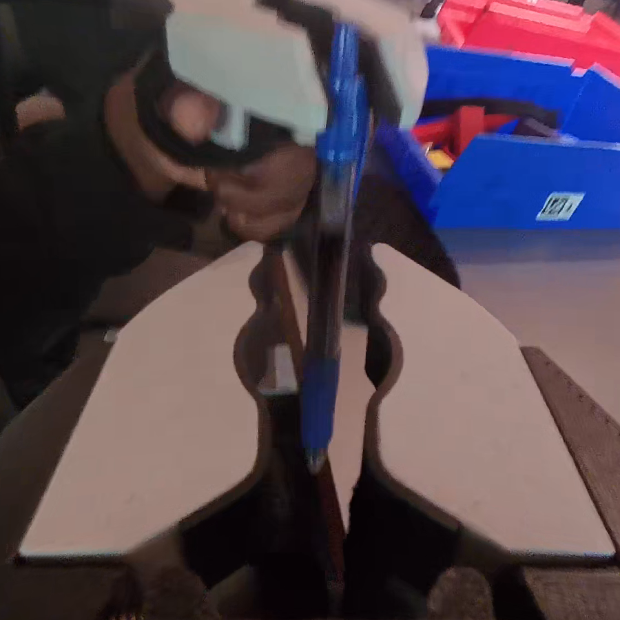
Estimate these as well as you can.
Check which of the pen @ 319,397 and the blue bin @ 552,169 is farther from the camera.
The blue bin is deeper.

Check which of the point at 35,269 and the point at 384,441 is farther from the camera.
The point at 35,269 is deeper.

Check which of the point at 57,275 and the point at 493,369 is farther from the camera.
The point at 57,275 is deeper.

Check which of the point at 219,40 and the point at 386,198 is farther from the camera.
The point at 386,198 is deeper.

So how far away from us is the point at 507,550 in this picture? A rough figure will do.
Estimated at 6cm.

